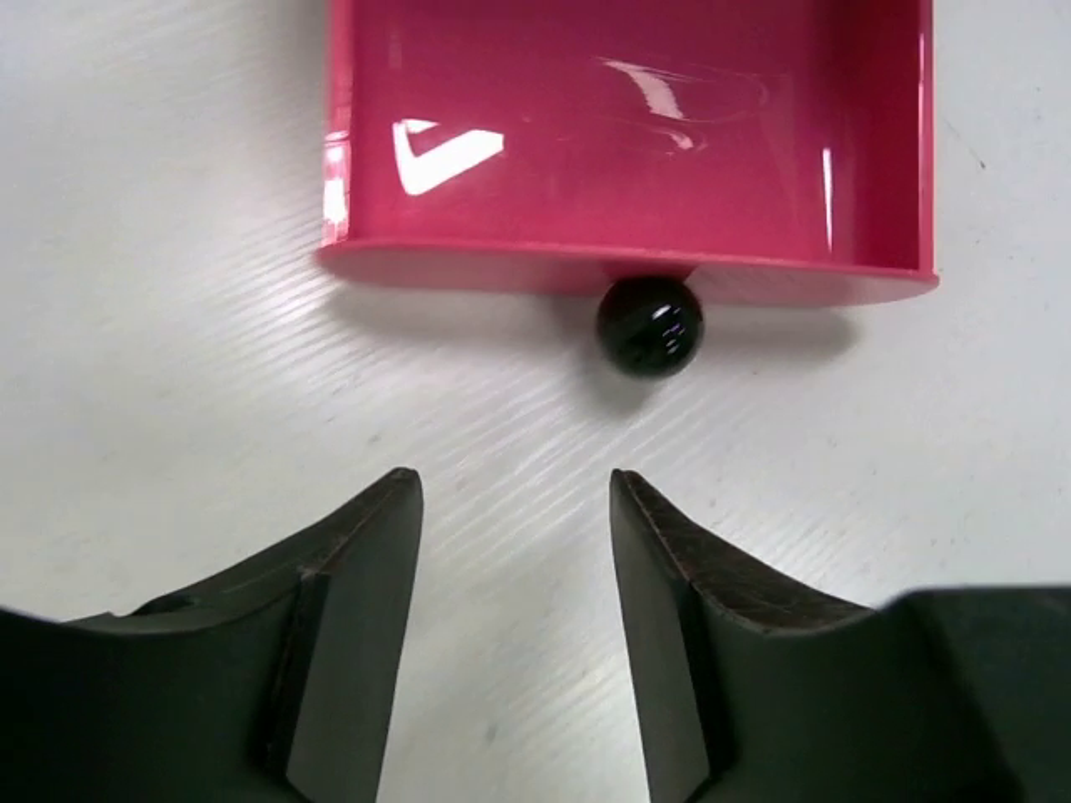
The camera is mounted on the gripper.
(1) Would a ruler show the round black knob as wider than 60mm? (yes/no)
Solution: No.
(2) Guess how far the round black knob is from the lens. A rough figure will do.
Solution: 171mm.
